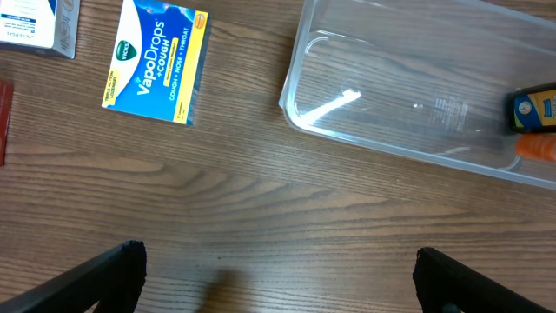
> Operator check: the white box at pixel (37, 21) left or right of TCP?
Left.
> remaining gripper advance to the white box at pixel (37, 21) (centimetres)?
20.9 cm.
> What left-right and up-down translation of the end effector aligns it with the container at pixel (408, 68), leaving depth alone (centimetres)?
15.0 cm right, 2.2 cm up.
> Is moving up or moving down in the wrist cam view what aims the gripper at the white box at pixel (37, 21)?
Up.
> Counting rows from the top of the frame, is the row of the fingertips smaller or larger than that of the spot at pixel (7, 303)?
Smaller.
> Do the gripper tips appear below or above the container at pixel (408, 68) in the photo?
Below.
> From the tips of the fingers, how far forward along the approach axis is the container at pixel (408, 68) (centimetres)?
26.5 cm.
